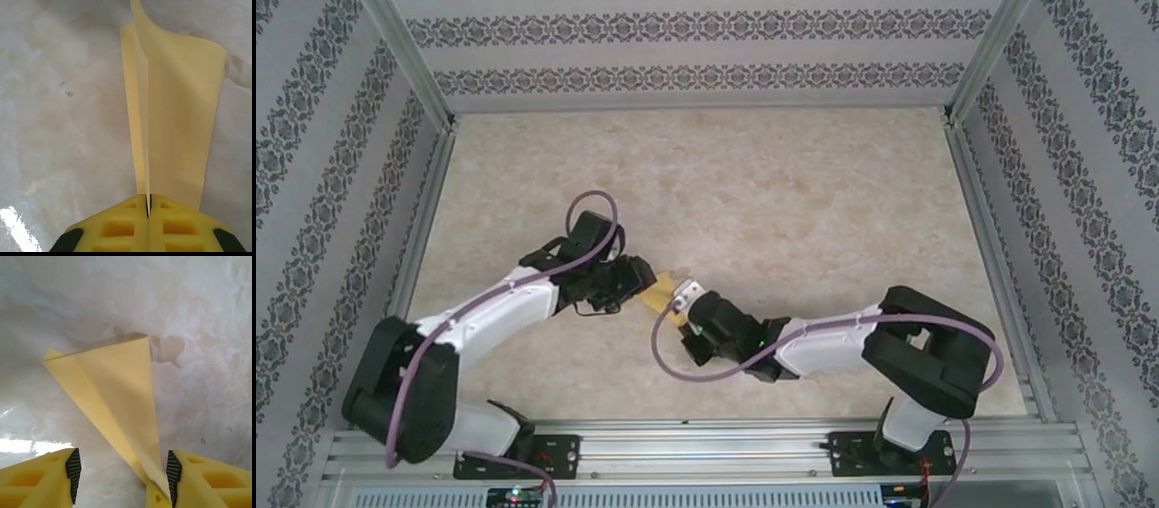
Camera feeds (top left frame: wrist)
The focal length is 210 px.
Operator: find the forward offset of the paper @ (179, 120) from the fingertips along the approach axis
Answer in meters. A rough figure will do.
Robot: 0.05 meters from the fingertips.
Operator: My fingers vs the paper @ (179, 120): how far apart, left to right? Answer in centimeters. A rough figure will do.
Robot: Maybe 2 centimeters right.
